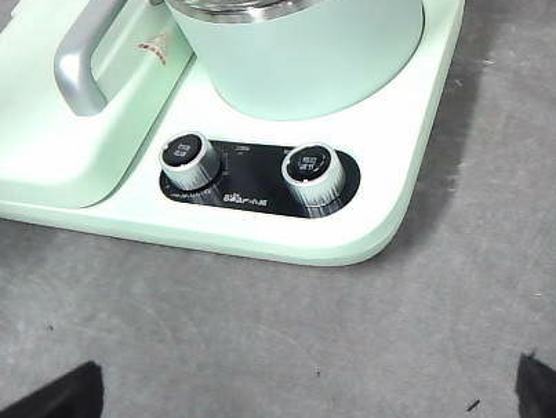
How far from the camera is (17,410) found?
0.334 ft

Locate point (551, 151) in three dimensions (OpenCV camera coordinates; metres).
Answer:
(0.174, -0.037, 0.392)

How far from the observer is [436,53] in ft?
1.30

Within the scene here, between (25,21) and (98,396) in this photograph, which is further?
(25,21)

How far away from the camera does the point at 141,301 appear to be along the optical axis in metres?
0.42

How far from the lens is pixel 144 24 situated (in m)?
0.44

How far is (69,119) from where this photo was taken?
16.46 inches

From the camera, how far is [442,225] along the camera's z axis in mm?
385

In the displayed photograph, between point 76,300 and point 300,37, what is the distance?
0.24 m

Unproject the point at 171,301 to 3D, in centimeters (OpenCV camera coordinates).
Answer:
(-7.1, 6.2, 41.7)

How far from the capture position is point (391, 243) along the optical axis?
0.39 metres

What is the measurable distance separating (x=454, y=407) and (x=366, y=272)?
0.10 meters

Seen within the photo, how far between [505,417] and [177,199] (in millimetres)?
226

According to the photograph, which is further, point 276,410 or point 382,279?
point 382,279

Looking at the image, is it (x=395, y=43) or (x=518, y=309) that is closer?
(x=518, y=309)

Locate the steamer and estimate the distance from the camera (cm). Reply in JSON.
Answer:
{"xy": [298, 32], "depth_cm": 34.4}

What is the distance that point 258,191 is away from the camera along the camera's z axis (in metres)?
0.38

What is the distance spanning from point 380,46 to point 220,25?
0.10 meters
